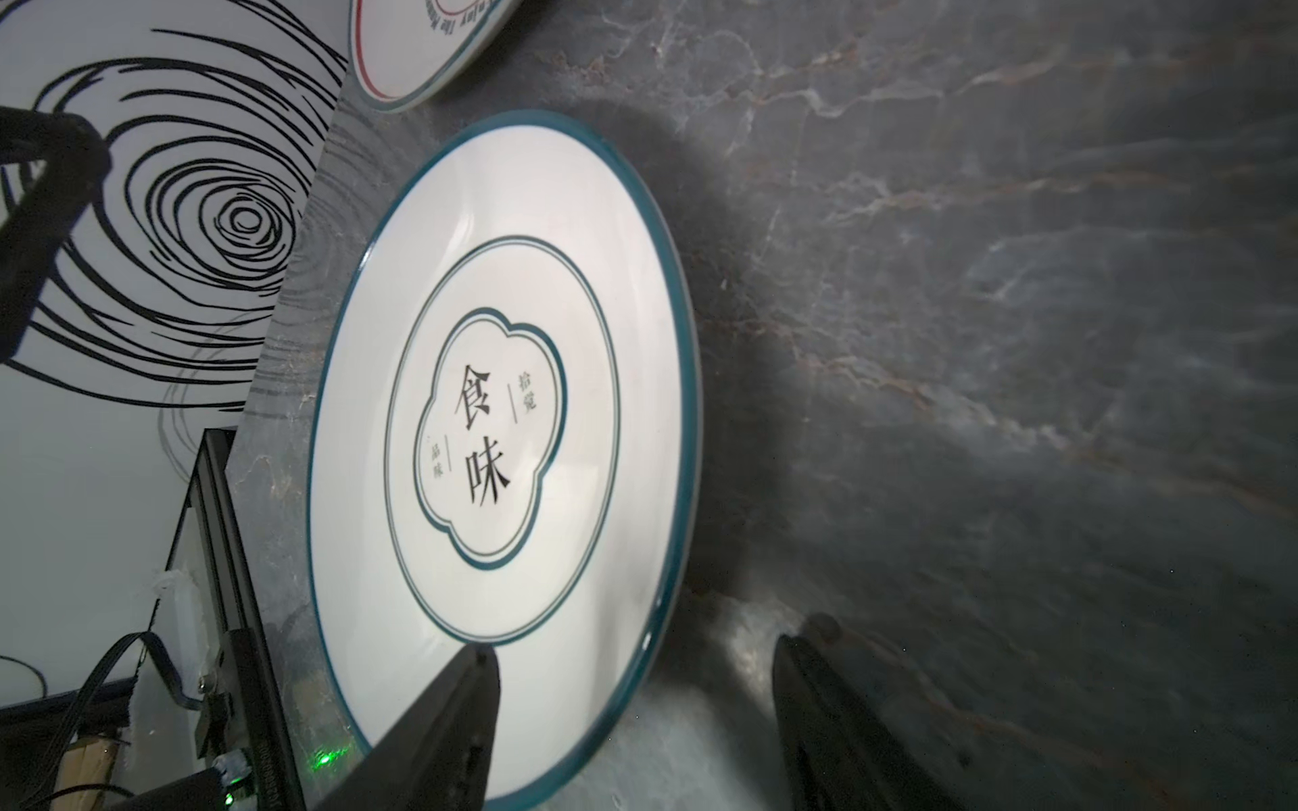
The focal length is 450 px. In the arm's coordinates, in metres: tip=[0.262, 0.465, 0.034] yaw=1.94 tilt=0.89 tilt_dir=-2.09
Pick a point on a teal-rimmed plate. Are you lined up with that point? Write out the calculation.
Teal-rimmed plate: pixel (507, 434)
Where the gripper would land, going straight down: (692, 639)
Offset right in the image ~ -0.066 m
Offset up in the image ~ 0.051 m
Image right, in the arm's axes = (cos(yaw), sin(yaw)) = (cos(1.94), sin(1.94)) = (-0.361, 0.933)
Image up, in the arm's axes = (-sin(yaw), cos(yaw)) = (-0.933, -0.361)
Move = offset right * image right + offset up * image up = -0.066 * (-0.361, 0.933) + 0.051 * (-0.933, -0.361) = (-0.024, -0.080) m
Goal = tip + move = (0.262, 0.465) + (-0.024, -0.080) = (0.238, 0.385) m
Length of the move = sqrt((-0.024)**2 + (-0.080)**2) = 0.084 m
Lined up (within 0.02 m)? 0.084 >= 0.02, so no
